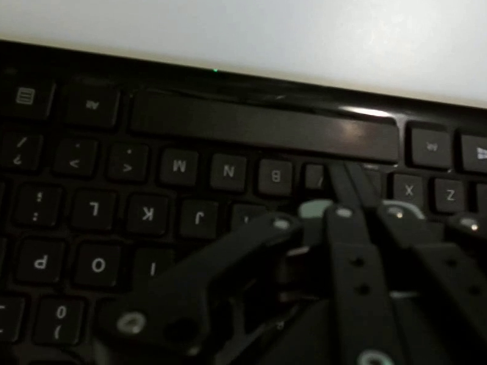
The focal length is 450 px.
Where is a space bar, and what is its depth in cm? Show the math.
Position in the image: (170, 115)
Endpoints: (132, 110), (398, 142)
Size in the image = sqrt((398 - 132)^2 + (142 - 110)^2) = 268 px
Actual size: about 11.0 cm
Distance = focal length * actual size / size in the image = 450 * 11.0 / 268 = 18.5 cm
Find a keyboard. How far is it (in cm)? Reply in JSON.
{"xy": [67, 164], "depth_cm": 16.3}
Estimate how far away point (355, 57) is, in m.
0.213
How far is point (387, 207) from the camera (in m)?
0.133
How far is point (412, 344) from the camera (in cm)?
8.2
